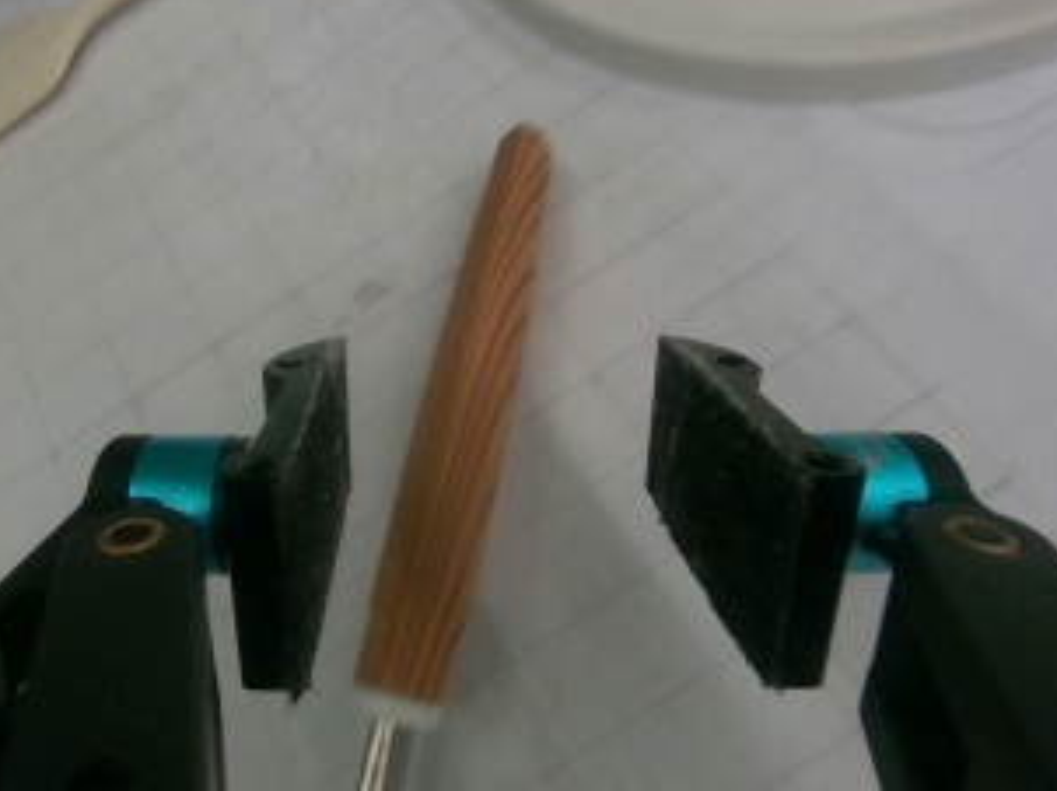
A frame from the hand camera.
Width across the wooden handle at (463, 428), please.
0.017 m

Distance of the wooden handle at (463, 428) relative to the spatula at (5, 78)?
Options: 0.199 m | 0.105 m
0.199 m

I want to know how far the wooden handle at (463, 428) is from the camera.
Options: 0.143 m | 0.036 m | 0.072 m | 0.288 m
0.143 m

